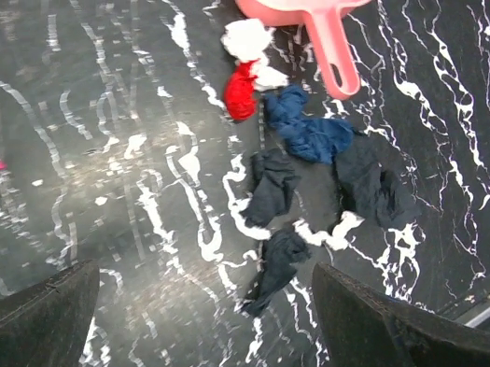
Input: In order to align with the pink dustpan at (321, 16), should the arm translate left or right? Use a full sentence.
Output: To reach the pink dustpan at (321, 16), the hand has to go right.
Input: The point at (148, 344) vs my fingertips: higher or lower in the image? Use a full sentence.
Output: The point at (148, 344) is lower in the image.
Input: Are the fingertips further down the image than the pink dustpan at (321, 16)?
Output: Yes.
